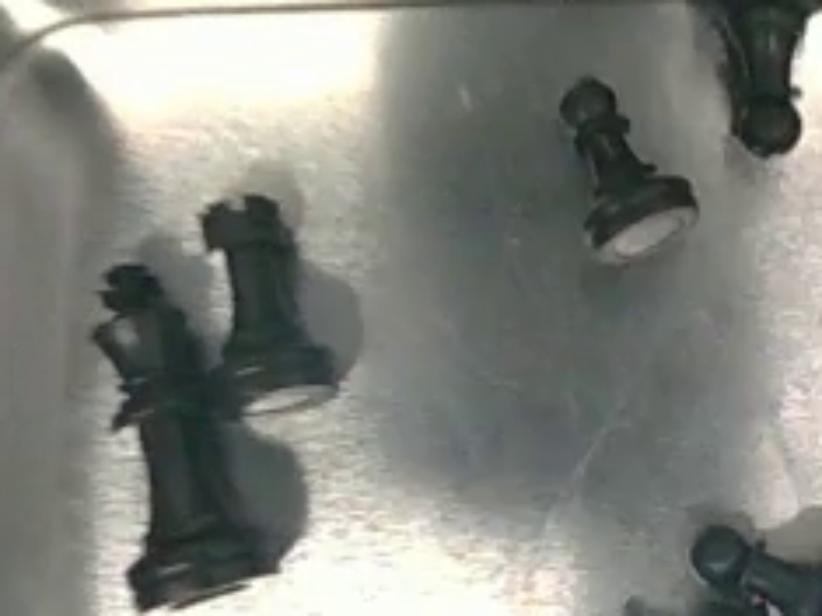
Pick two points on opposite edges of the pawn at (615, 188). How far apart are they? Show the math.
Actual size ~ 2.1 cm
Edges: (566, 128), (661, 244)
Size in the image = sqrt((661 - 566)**2 + (244 - 128)**2) = 150 px
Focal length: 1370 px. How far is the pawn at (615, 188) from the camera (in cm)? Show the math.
Distance from the camera = focal length * actual size / size in the image = 1370 * 2.1 / 150 = 19.2 cm
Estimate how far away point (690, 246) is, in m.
0.188
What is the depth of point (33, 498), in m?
0.189
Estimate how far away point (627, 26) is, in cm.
19.1
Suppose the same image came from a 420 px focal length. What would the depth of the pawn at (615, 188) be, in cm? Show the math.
Distance from the camera = focal length * actual size / size in the image = 420 * 2.1 / 150 = 5.9 cm
